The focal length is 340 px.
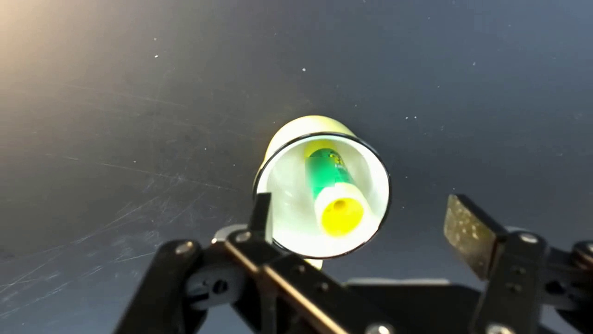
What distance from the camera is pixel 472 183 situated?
12.89 inches

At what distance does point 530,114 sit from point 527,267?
0.268 meters

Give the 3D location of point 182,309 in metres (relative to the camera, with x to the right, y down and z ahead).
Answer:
(-0.031, 0.038, 0.091)

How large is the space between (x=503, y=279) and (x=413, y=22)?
241 millimetres

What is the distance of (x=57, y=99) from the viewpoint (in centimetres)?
28.6

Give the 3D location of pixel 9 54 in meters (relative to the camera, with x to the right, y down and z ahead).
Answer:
(-0.231, -0.091, 0.272)

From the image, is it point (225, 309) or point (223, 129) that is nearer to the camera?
point (223, 129)

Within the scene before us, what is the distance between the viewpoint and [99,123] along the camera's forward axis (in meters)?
0.294

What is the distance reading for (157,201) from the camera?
0.321 m

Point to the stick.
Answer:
[324, 174]

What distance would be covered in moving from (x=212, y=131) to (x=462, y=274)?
0.298 metres

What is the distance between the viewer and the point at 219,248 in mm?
117

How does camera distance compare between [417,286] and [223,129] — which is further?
[223,129]

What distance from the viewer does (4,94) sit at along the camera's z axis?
28.3cm

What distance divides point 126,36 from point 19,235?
0.223 meters

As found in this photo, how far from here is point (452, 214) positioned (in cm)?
15.7

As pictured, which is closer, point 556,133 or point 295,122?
point 295,122

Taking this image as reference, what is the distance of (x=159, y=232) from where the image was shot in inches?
13.11
